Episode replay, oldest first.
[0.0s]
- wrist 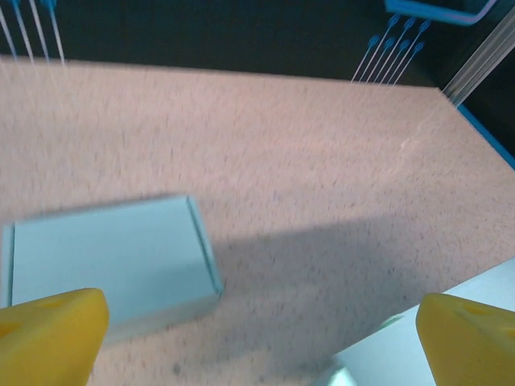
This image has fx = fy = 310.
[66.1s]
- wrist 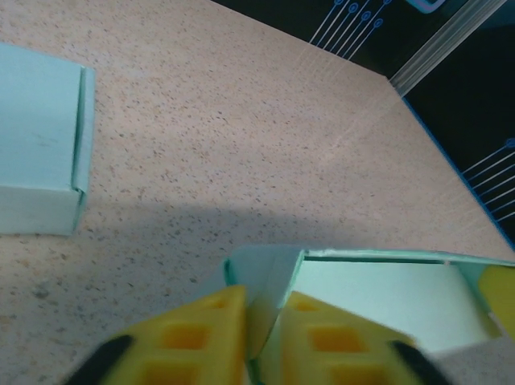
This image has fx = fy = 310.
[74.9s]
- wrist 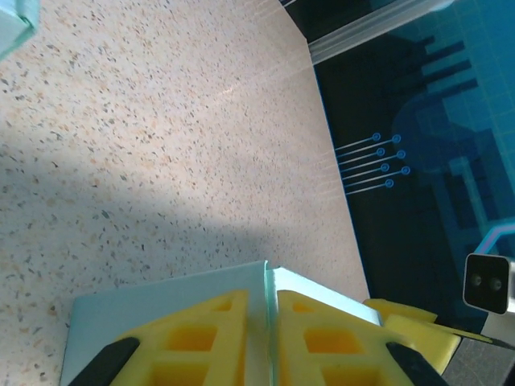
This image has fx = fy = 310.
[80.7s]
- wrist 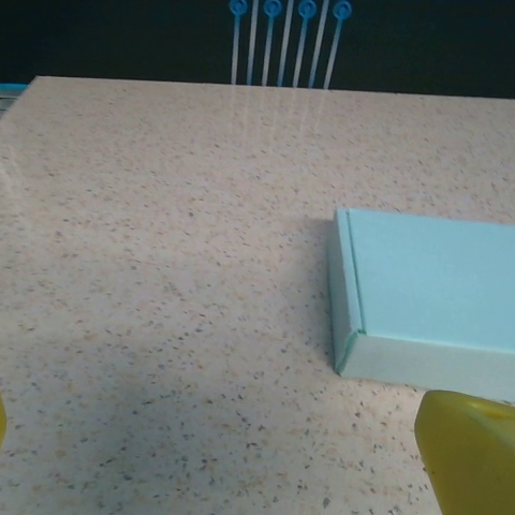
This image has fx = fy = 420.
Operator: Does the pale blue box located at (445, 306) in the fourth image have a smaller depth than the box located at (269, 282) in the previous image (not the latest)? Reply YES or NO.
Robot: NO
